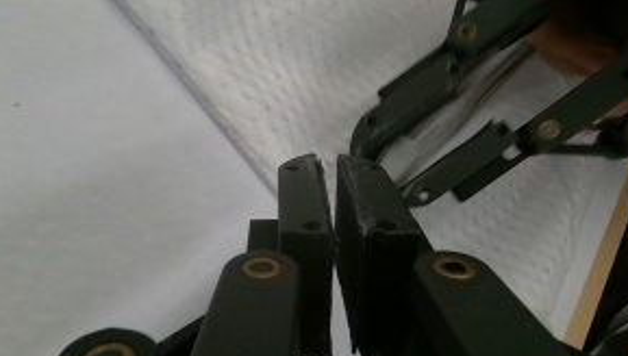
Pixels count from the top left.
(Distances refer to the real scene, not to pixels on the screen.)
range point x=407, y=107 to point x=409, y=1:
3.1 inches
camera depth of point x=407, y=107:
5.7 inches
point x=603, y=166 camera range:
9.8 inches
point x=409, y=1 distance from viewpoint:
8.0 inches
range to point x=507, y=35:
5.8 inches
